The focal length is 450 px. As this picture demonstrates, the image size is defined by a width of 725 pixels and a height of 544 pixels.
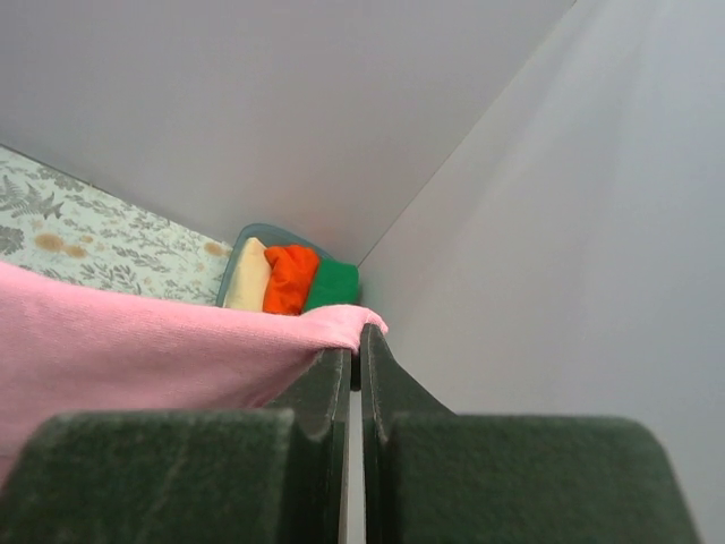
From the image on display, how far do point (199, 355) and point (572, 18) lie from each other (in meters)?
0.782

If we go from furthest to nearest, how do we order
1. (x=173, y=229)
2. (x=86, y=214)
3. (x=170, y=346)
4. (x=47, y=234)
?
(x=173, y=229) → (x=86, y=214) → (x=47, y=234) → (x=170, y=346)

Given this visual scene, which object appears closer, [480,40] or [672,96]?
[672,96]

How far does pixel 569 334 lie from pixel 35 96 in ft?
3.070

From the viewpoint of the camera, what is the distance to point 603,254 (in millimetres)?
435

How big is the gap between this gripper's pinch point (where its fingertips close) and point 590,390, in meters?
0.319

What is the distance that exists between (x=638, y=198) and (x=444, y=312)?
0.296m

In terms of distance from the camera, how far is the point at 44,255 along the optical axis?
0.710 meters

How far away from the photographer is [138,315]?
0.121 metres

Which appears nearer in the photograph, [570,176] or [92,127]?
[570,176]

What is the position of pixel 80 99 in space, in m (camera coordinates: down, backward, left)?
(-0.318, -0.787, 0.504)

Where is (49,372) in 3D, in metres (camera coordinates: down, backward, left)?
(0.027, -0.125, 0.089)

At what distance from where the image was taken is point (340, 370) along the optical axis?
10.1cm

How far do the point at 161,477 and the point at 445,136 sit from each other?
34.71 inches

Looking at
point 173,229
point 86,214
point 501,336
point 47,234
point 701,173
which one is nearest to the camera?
point 701,173

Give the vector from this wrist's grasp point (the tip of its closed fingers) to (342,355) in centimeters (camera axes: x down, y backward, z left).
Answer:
(0.1, 3.6, 0.4)

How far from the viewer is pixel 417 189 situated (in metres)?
0.920

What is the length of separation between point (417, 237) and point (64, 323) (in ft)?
2.452

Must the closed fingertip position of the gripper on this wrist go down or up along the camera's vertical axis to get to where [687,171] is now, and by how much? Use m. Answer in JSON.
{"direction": "up", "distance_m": 0.112}

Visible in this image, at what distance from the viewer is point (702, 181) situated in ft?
1.223

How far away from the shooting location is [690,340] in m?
0.327

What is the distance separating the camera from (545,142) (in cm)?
60.2

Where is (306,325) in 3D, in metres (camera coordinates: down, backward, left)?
(0.014, -0.132, 0.017)

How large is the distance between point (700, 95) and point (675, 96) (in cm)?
2.8

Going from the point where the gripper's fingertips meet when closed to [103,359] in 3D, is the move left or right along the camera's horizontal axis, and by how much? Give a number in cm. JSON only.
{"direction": "left", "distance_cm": 7.2}

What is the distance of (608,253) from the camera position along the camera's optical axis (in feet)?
1.406

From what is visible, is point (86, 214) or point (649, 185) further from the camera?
point (86, 214)
